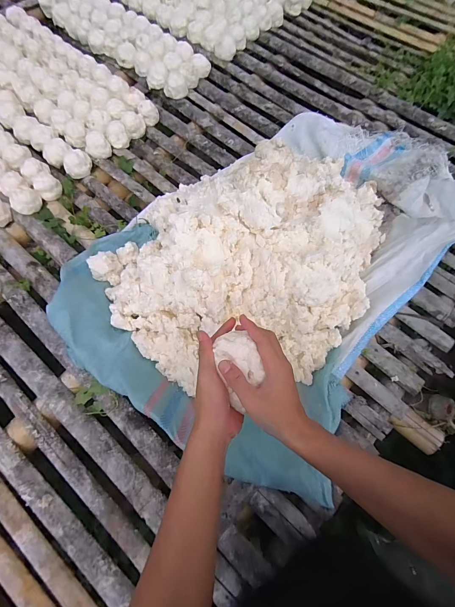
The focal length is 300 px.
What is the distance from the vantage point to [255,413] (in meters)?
0.357

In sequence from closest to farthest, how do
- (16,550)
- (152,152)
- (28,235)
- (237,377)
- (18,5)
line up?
(237,377)
(16,550)
(28,235)
(152,152)
(18,5)

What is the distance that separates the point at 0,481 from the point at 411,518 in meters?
0.701

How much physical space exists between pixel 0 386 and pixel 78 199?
51.0 centimetres

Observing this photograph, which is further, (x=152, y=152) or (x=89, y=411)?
(x=152, y=152)

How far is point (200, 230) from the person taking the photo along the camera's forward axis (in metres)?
0.641

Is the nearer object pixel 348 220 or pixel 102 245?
pixel 348 220

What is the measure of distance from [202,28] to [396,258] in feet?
3.392

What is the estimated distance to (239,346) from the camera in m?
0.389

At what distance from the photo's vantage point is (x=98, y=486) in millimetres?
577

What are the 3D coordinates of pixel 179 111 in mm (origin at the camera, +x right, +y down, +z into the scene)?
(-155, -618, 950)

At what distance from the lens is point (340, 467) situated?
33.7 cm

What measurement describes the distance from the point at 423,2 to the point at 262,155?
3.564 ft

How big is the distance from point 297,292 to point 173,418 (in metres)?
0.336

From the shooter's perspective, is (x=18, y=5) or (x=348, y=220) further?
(x=18, y=5)

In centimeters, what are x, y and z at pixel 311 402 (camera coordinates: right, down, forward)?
(16.0, 18.9, 56.4)

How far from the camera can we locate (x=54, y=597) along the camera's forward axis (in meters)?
0.508

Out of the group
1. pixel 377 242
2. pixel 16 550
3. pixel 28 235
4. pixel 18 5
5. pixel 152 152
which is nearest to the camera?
pixel 16 550

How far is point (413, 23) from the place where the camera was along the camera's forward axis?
105.8cm

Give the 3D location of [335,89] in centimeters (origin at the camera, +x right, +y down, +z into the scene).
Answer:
(35.1, -69.4, 95.9)

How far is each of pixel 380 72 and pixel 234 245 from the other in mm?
856

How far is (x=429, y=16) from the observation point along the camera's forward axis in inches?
41.59

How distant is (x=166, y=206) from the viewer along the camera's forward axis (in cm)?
75.8
